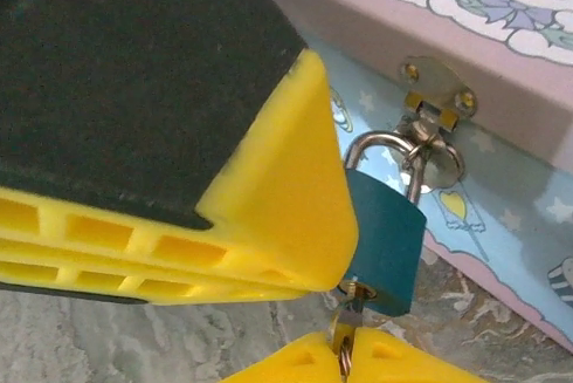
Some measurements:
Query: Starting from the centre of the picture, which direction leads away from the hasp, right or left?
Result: Left.
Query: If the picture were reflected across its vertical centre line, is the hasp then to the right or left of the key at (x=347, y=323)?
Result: Left.
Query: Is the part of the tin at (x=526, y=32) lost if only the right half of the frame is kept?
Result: No.
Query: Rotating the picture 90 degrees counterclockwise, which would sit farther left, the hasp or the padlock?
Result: The hasp.
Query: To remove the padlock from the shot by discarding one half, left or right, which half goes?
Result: Right.
